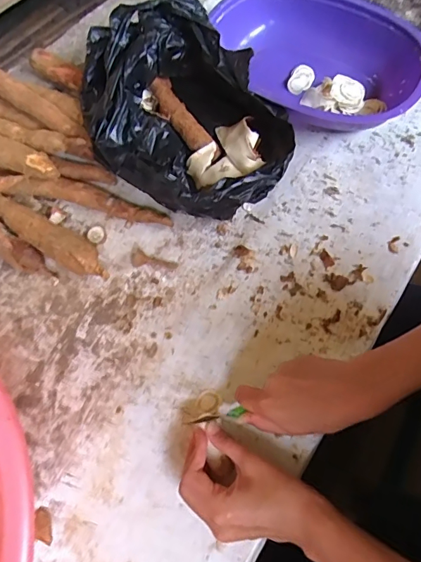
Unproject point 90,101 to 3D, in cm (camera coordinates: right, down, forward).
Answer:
(-14.9, -22.8, 55.5)

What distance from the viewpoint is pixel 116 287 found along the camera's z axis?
53.0cm

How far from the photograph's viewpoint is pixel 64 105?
1.888 feet

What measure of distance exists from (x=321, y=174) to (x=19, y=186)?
0.371 m

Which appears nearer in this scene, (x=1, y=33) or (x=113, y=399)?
(x=113, y=399)

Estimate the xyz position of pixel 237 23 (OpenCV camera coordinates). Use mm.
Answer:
(38, -369, 586)

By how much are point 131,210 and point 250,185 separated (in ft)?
0.513

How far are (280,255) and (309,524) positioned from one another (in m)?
0.259

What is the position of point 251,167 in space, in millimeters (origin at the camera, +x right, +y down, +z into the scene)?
(50, -138, 518)

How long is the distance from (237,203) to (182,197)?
5.9 centimetres

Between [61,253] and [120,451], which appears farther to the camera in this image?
[61,253]

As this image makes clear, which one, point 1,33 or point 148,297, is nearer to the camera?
point 148,297

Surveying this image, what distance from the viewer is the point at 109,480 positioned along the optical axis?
46.0cm

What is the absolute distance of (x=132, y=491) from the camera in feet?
1.485

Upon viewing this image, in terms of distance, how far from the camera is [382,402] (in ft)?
1.182

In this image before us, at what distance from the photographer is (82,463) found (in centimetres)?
46.9

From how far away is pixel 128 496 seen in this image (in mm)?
453

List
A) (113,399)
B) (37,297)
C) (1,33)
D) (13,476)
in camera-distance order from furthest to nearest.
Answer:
(1,33) → (37,297) → (113,399) → (13,476)

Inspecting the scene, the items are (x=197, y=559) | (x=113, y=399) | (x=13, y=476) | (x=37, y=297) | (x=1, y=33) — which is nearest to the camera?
(x=13, y=476)

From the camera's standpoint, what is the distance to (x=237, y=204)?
473 mm

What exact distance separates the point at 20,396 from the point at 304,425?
11.56 inches

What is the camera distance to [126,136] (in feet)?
1.787

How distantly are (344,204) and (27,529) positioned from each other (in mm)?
420
